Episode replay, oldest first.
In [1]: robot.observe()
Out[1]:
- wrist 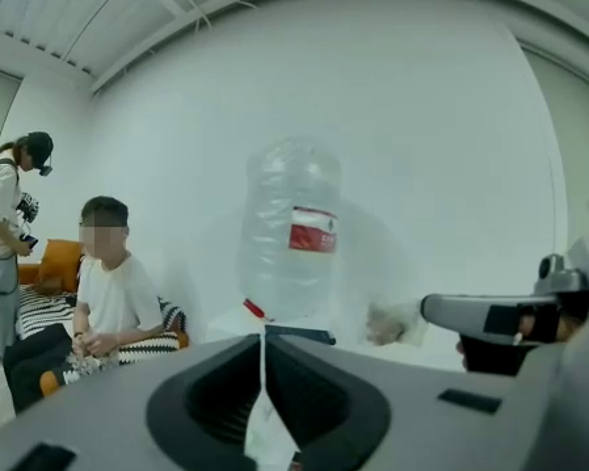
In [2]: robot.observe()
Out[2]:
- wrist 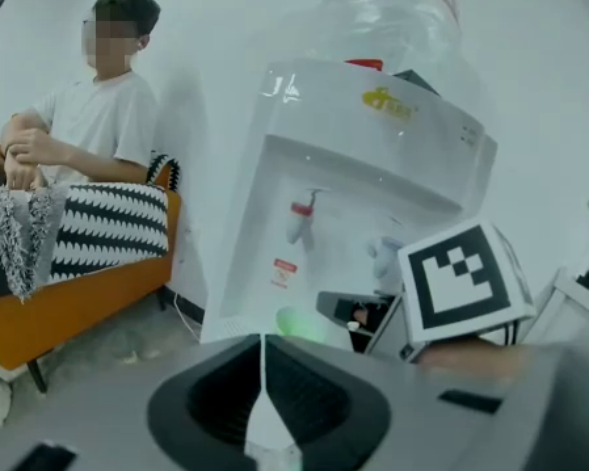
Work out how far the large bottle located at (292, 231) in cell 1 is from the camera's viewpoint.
~17.6 inches
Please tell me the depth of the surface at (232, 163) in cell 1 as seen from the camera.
~33.7 inches
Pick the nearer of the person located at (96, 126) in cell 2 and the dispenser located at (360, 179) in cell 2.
the dispenser
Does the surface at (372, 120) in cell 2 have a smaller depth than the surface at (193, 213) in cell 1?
yes
